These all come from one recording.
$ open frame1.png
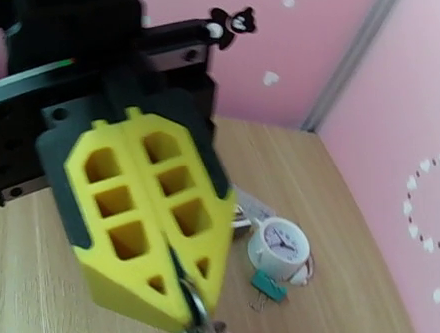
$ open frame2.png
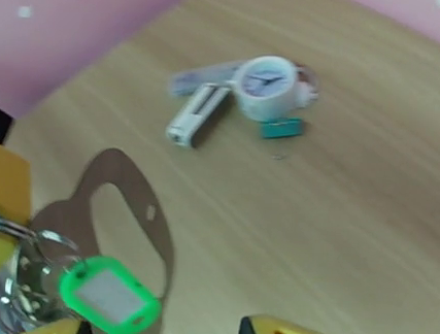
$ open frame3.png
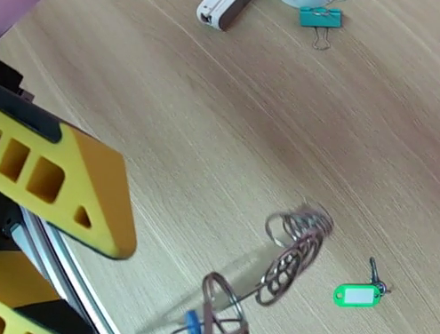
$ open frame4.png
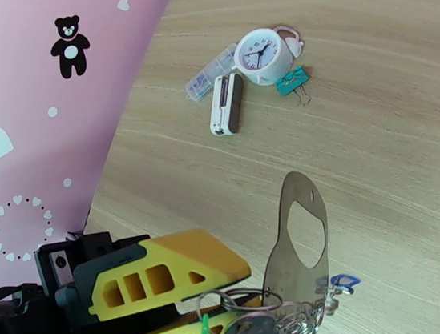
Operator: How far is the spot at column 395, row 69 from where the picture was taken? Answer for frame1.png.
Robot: The camera is separated from the spot at column 395, row 69 by 806 millimetres.
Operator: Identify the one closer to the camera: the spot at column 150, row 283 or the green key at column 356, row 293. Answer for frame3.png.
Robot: Between the spot at column 150, row 283 and the green key at column 356, row 293, the one closer to the camera is the green key at column 356, row 293.
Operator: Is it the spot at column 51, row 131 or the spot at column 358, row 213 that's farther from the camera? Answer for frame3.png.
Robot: Between the spot at column 51, row 131 and the spot at column 358, row 213, the more distant from the lens is the spot at column 358, row 213.
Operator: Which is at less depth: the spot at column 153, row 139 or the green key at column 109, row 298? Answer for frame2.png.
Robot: Depth-wise, of the spot at column 153, row 139 and the green key at column 109, row 298, the nearer is the green key at column 109, row 298.
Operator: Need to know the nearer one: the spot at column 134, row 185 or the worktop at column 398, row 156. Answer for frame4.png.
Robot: Of the worktop at column 398, row 156 and the spot at column 134, row 185, the one nearer the lens is the worktop at column 398, row 156.
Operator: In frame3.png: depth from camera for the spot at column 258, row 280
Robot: The camera is separated from the spot at column 258, row 280 by 361 millimetres.
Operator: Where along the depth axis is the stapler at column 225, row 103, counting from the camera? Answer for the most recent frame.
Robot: Looking through the camera, the stapler at column 225, row 103 is about 538 millimetres away.
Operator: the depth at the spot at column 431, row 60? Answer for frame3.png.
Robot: Looking through the camera, the spot at column 431, row 60 is about 384 millimetres away.
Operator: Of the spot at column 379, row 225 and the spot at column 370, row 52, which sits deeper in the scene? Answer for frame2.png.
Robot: Of the spot at column 379, row 225 and the spot at column 370, row 52, the more distant from the viewpoint is the spot at column 370, row 52.
